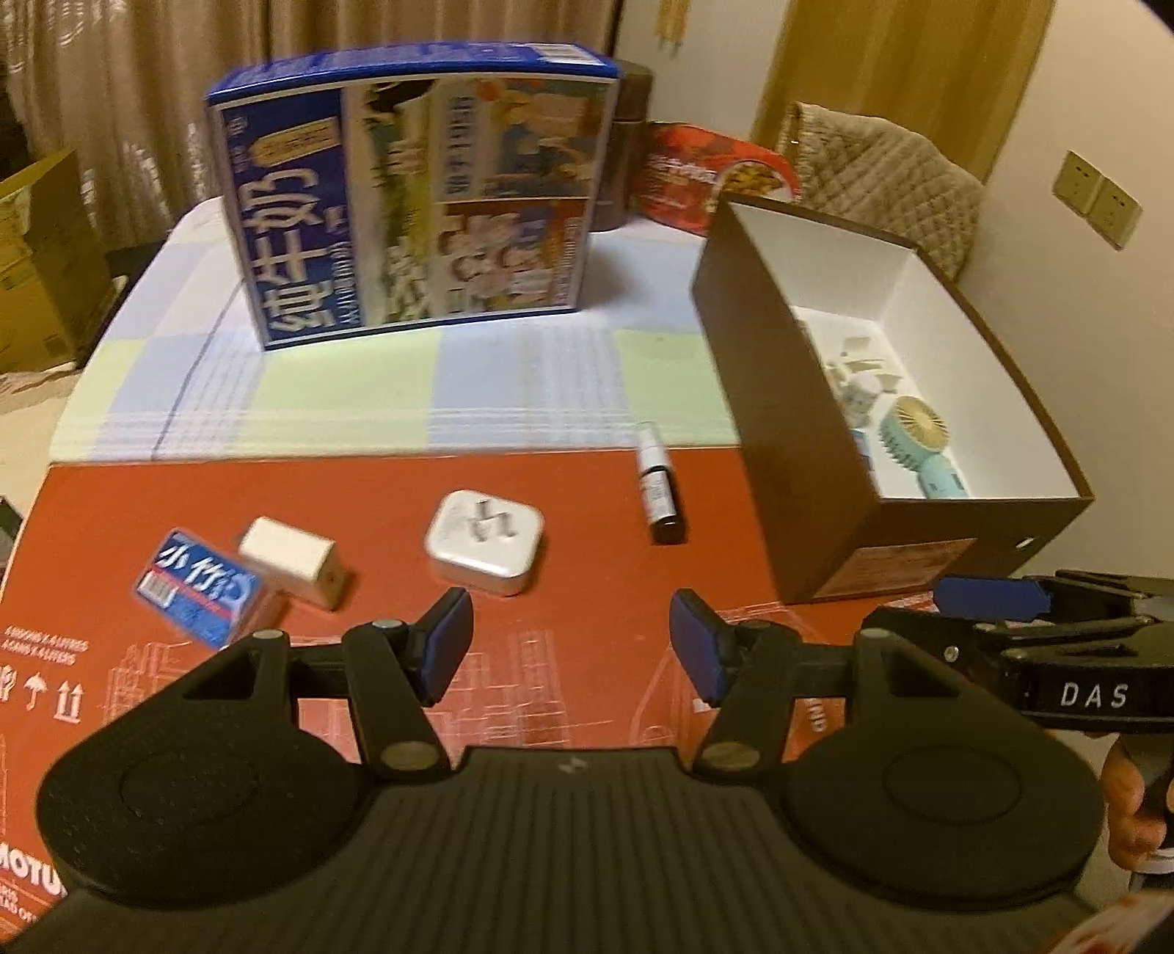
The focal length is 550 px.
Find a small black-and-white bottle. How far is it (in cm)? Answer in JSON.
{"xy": [658, 483], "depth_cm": 34.8}
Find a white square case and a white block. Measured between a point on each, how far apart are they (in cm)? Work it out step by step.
White square case: at (483, 543), depth ≈ 29.9 cm
White block: at (290, 561), depth ≈ 25.8 cm
Gap across the image ≈ 9.9 cm
Depth gap = 29.9 − 25.8 = 4.1 cm
Total distance = √(gap across the image² + depth gap²) = √(9.9² + 4.1²) = 10.7 cm
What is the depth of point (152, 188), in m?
1.115
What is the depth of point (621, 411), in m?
0.411
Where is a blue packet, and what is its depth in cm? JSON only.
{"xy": [197, 587], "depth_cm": 24.5}
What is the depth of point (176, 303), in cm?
42.5
